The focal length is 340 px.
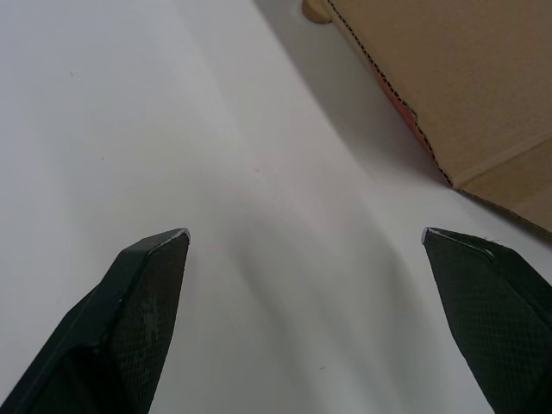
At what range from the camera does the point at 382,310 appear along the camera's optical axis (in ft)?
0.383

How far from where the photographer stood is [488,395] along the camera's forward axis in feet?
0.237

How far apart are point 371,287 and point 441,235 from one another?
0.037 metres

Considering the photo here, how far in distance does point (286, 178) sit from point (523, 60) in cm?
10.2

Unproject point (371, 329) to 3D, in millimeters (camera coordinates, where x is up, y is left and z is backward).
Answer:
(-41, -32, -115)

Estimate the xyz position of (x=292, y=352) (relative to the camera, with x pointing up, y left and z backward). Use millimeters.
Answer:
(-48, -5, -114)

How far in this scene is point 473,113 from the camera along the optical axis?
13.0 centimetres

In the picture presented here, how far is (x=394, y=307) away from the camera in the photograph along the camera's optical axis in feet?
0.382

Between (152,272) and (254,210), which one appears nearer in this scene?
(152,272)

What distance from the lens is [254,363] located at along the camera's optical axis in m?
0.113

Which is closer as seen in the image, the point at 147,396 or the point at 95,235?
the point at 147,396

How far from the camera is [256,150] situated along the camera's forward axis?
138mm

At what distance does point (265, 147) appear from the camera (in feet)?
0.453

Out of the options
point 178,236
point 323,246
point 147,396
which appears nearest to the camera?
point 147,396

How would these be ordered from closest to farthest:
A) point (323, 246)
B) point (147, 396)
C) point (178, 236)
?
point (147, 396), point (178, 236), point (323, 246)

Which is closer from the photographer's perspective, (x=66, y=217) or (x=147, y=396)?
(x=147, y=396)

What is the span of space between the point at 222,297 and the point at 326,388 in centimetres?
4.5

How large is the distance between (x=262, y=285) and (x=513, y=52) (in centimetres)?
13.2

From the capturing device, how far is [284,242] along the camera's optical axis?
0.125m

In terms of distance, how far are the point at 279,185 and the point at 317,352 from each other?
0.062 metres

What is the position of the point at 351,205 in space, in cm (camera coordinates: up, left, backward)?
(0.1, -2.8, -12.9)

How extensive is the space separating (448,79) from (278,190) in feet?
0.262

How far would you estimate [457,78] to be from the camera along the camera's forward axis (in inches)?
5.24
